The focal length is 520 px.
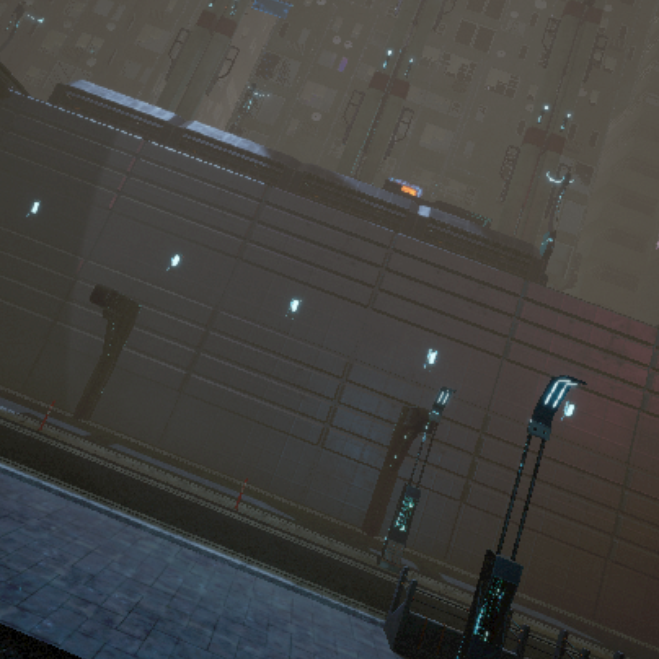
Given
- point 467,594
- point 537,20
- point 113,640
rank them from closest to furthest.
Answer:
1. point 113,640
2. point 467,594
3. point 537,20

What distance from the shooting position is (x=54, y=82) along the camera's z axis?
33213 mm

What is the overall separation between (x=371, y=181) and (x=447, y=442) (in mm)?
14038

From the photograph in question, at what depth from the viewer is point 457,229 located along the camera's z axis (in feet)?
76.9

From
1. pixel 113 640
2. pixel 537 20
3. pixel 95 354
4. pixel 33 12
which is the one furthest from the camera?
pixel 537 20

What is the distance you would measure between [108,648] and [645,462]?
71.7 ft

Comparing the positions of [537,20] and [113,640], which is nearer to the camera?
[113,640]

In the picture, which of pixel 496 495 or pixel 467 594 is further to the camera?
pixel 496 495

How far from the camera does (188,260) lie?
73.0 feet

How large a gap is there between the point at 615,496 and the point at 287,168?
19.3 m

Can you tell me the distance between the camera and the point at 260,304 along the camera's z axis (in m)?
22.2

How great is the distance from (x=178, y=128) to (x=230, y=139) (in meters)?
2.44

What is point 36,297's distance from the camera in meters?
21.5

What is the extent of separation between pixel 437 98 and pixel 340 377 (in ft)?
83.1

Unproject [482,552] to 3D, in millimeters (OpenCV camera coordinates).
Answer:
(5909, 8510, 21398)

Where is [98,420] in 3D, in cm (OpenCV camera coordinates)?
(-926, 352, 2124)

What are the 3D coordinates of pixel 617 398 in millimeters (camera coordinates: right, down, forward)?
(11917, 2746, 22244)

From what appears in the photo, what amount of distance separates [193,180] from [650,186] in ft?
111

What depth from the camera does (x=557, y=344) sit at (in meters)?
22.4

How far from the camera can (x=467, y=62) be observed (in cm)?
3639

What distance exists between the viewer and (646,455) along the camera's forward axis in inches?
875

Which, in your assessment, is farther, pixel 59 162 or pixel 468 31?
pixel 468 31

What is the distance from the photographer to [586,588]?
21.4 metres
